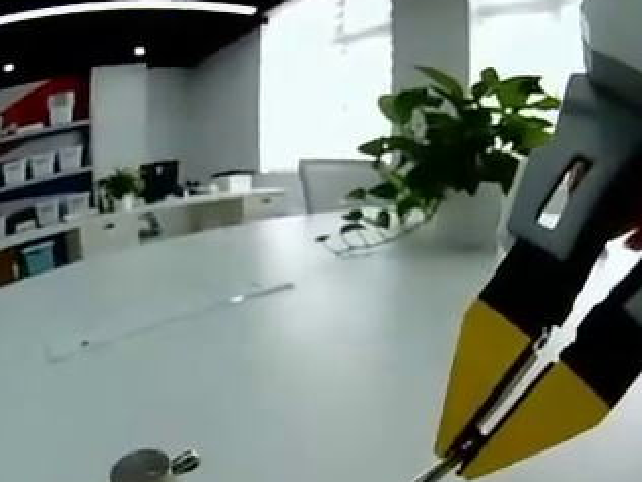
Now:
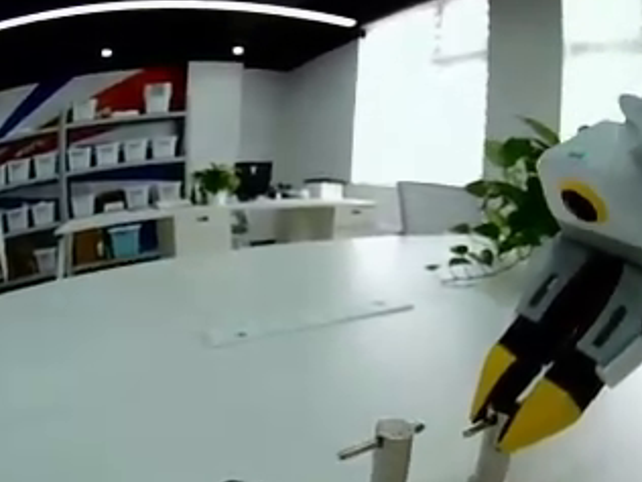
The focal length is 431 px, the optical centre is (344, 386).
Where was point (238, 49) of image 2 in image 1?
[140, 50]
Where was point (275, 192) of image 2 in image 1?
[183, 190]
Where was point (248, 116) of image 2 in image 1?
[153, 117]
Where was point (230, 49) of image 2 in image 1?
[132, 51]
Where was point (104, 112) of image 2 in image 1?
[10, 129]
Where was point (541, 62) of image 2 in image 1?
[446, 29]
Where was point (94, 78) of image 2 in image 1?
out of view
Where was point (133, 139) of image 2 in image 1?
[39, 154]
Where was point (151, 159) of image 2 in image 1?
[58, 172]
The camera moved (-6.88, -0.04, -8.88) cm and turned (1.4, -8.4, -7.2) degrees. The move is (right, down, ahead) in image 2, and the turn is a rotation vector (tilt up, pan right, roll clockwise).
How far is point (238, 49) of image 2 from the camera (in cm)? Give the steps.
Same point in image 1: (140, 50)
Lens distortion: too large to triangulate
Depth: about 416.9 cm
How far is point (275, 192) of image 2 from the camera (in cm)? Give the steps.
Same point in image 1: (183, 190)
Lens distortion: too large to triangulate
Depth: about 361.4 cm
